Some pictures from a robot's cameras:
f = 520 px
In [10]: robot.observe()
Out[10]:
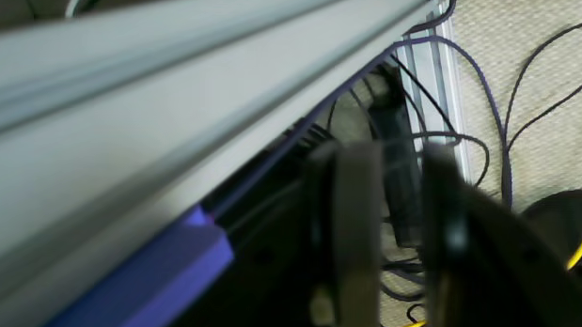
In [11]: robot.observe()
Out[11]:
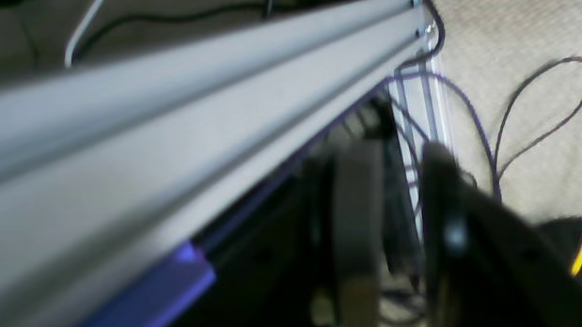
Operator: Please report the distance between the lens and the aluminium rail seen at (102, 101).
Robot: ~18.1 centimeters
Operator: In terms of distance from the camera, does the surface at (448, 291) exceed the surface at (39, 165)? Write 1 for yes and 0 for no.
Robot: 0
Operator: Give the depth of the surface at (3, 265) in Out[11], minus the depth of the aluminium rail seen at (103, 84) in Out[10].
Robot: -2.6 centimeters
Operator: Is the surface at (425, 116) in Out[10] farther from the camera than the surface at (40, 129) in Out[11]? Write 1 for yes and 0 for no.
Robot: 1
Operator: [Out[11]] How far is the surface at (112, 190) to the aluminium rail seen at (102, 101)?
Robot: ~2.8 centimeters
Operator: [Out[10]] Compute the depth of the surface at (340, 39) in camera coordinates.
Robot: ~32.6 centimeters
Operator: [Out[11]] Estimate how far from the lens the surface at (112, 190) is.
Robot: ~17.7 centimeters
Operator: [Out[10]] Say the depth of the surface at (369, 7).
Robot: ~37.2 centimeters
